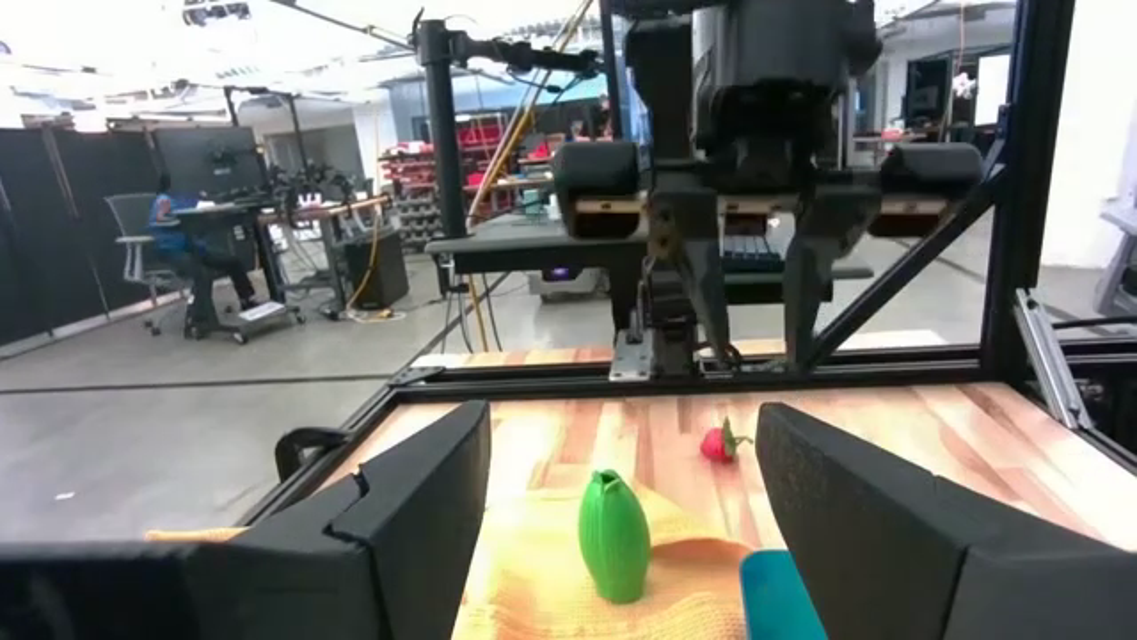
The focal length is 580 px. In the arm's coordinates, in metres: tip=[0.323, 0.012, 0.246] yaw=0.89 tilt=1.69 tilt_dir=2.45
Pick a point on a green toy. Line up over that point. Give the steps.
Green toy: pixel (617, 536)
Going straight down, the gripper lands: below the picture
Gap right in the picture ≈ 0.002 m
Gap up in the picture ≈ 0.239 m
Picture right, in the arm's axes = (cos(yaw), sin(yaw)) = (cos(0.89), sin(0.89)) = (0.629, 0.777)
Picture up, in the arm's axes = (-sin(yaw), cos(yaw)) = (-0.777, 0.629)
Move = gap right * picture right + gap up * picture up = 0.002 * (0.629, 0.777) + 0.239 * (-0.777, 0.629) = (-0.184, 0.152) m
Goal = tip + move = (0.323, 0.012) + (-0.184, 0.152) = (0.139, 0.164) m
Length of the move = sqrt((-0.184)^2 + 0.152^2) = 0.239 m
Lined up before the move (within 0.02 m)? 0.239 >= 0.02, so no
